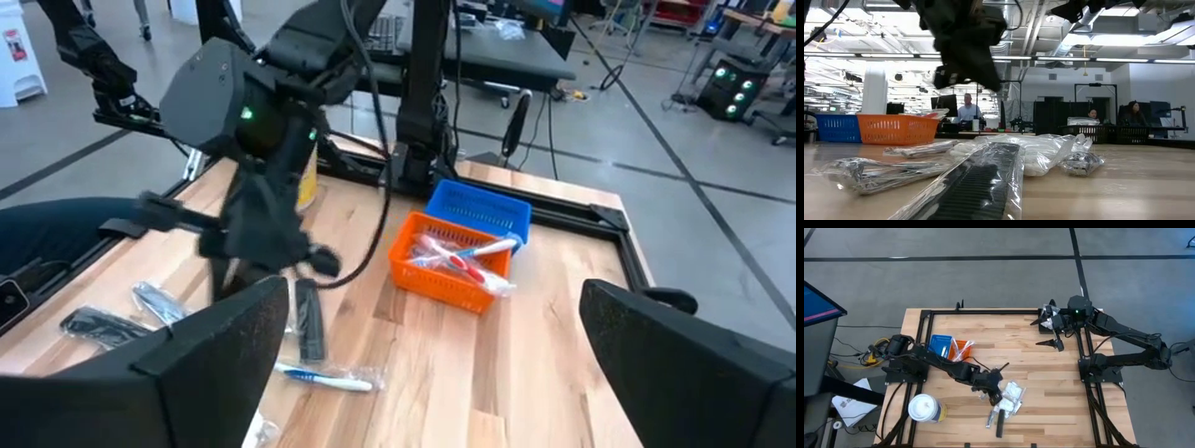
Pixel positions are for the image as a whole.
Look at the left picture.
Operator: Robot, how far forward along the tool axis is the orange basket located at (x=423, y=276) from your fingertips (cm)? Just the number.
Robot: 36.6
